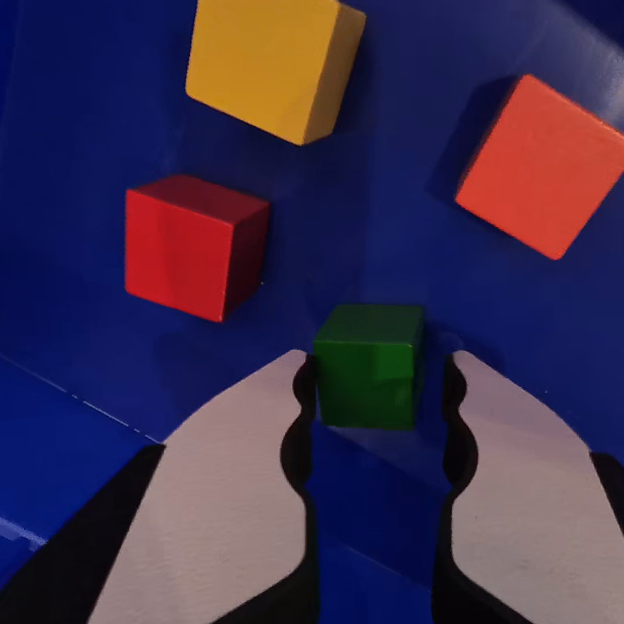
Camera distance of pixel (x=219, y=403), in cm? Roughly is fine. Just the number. 11
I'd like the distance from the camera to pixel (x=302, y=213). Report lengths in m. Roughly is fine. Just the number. 0.14
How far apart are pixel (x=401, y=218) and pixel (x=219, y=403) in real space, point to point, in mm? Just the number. 67
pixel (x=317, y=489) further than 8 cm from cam Yes
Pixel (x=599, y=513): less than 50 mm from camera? No
